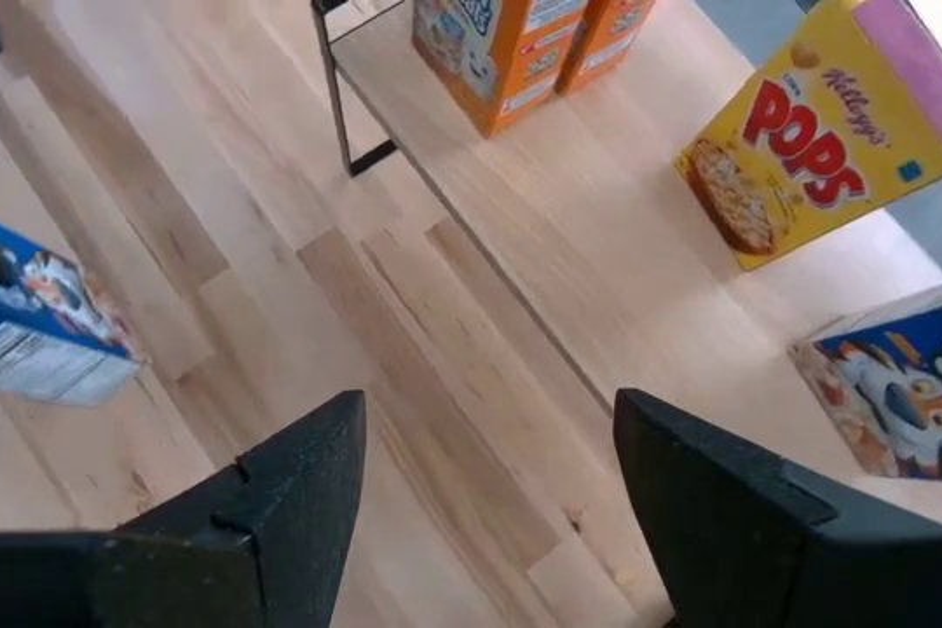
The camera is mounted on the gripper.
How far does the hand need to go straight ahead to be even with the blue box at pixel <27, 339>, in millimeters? 122 mm
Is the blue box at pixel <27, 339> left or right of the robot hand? Left
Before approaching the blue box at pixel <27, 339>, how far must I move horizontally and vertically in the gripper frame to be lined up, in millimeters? Left: 187 mm / down: 37 mm
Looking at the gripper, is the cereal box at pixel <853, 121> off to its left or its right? Right
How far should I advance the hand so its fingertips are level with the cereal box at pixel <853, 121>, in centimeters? 12.1 cm
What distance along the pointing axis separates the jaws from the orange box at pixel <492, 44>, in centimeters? 17.1 cm
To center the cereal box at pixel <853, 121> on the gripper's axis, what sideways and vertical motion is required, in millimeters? Right: 139 mm / up: 50 mm
